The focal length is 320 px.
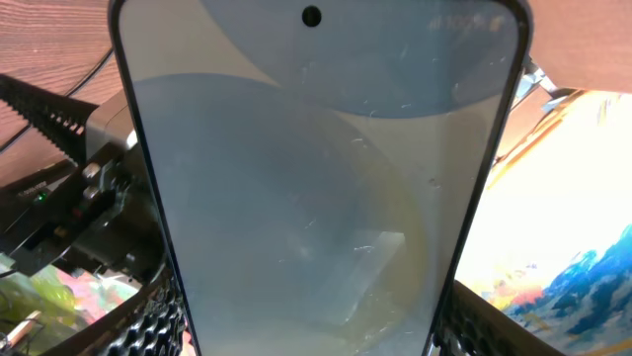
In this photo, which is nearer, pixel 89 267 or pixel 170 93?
pixel 170 93

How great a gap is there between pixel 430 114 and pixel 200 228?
0.059 meters

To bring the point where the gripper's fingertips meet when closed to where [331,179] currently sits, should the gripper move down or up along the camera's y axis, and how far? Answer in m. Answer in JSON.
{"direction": "up", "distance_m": 0.034}

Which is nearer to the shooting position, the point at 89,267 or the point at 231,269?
the point at 231,269

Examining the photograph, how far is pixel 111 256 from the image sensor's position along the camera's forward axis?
21.0 cm

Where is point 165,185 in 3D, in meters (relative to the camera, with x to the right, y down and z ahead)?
(-0.035, 0.002, 0.074)

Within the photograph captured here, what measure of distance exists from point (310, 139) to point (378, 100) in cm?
1.6

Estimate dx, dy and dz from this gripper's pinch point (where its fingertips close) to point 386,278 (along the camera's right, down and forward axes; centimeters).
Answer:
(1.9, -0.8, -1.2)

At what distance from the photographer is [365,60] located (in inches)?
2.35

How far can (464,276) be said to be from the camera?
46.69 inches

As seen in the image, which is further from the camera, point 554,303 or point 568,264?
point 554,303

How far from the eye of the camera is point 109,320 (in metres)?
0.065

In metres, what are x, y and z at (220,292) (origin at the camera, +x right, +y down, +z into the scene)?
(-0.026, 0.031, 0.088)

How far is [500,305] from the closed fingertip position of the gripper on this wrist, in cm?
141.2

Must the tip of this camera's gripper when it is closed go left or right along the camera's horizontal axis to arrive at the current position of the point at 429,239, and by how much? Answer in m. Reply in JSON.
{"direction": "right", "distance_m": 0.028}

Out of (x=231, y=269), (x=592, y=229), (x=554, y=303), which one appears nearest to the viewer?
(x=231, y=269)

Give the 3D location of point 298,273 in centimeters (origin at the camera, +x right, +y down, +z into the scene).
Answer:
(-0.5, 2.5, 8.4)

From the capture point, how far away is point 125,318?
0.065 meters

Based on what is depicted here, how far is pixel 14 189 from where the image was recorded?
0.439 meters

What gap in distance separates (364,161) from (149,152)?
48 millimetres

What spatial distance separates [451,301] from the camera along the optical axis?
0.275 feet

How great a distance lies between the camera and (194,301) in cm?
9.0

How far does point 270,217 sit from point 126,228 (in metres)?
0.182

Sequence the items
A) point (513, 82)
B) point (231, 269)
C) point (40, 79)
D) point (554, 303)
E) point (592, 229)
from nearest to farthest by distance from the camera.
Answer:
point (513, 82) → point (231, 269) → point (40, 79) → point (592, 229) → point (554, 303)

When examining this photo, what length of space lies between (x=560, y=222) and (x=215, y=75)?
131.6cm

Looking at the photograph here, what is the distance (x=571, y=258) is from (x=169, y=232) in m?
1.418

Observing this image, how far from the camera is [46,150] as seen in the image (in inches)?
17.94
